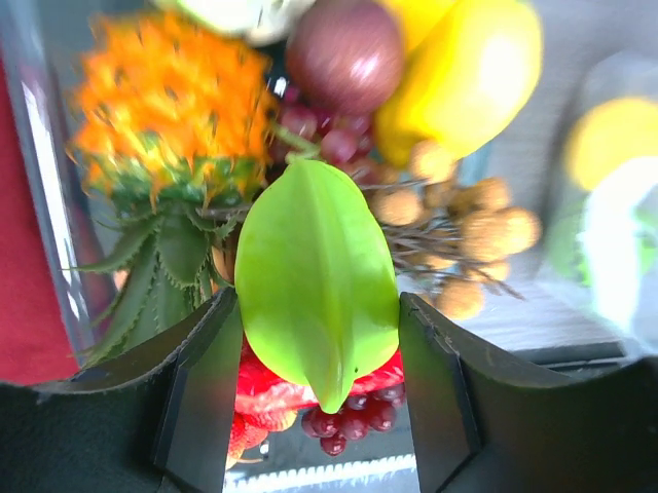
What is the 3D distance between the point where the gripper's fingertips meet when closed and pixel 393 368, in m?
0.107

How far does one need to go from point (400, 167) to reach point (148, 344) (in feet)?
0.603

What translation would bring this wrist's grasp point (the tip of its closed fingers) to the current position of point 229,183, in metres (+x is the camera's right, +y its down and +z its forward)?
(-0.045, -0.050, 0.044)

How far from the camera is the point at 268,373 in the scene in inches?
8.27

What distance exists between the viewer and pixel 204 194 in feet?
0.611

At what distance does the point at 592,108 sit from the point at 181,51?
13.50 inches

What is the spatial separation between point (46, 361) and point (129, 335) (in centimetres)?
15.3

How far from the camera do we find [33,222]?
0.241 metres

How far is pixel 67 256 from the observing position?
8.46 inches

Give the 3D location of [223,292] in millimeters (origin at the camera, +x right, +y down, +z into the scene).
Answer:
(-37, 15, 139)

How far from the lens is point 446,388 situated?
0.288ft

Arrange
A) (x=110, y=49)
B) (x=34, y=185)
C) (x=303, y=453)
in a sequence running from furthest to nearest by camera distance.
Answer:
(x=303, y=453) → (x=34, y=185) → (x=110, y=49)

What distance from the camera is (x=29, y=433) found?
45 mm

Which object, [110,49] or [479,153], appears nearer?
[110,49]

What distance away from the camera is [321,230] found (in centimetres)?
11.9

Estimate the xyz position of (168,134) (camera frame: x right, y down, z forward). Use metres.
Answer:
(-0.069, -0.049, 0.170)

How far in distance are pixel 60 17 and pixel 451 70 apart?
17.9 centimetres

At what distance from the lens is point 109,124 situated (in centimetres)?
17.3

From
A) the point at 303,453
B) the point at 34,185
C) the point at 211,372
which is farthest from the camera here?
the point at 303,453

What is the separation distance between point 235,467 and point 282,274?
379mm

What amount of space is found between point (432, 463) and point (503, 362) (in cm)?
3.7

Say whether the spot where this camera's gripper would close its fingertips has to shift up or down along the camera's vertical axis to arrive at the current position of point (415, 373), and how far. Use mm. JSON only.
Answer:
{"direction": "down", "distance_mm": 18}

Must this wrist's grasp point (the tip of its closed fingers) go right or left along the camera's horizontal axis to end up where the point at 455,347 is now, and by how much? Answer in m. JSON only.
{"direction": "right", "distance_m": 0.032}

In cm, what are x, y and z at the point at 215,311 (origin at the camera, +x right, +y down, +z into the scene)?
(-3.3, 1.8, 11.8)

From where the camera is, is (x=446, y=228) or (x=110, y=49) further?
(x=446, y=228)

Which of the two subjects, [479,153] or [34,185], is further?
[479,153]

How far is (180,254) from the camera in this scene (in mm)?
183
